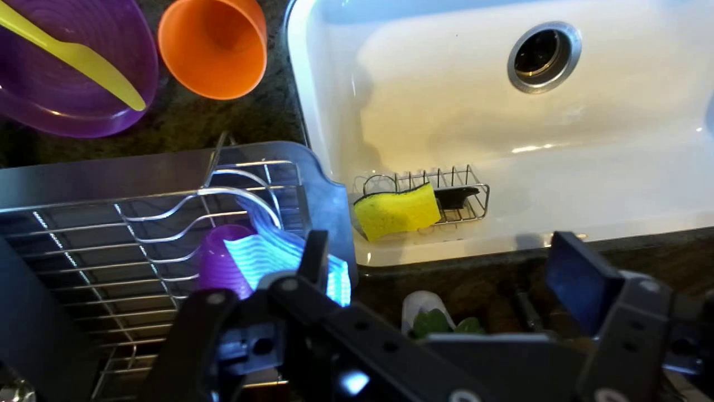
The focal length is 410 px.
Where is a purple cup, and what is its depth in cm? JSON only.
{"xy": [219, 272], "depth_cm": 41.0}
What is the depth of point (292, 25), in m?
0.382
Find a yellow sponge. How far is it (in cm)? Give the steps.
Location: (390, 213)
Opposite edges: (358, 220), (436, 202)
Size in pixels = sqrt((436 - 358)^2 + (220 - 202)^2) = 80 px
True size: about 11.6 cm
Distance = focal length * true size / size in pixels = 410 * 11.6 / 80 = 59.5 cm
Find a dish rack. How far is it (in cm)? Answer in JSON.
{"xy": [107, 239], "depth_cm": 46.3}
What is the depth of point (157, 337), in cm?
57.3
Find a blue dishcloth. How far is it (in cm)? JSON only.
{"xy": [266, 253], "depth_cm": 40.0}
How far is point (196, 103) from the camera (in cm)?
41.4
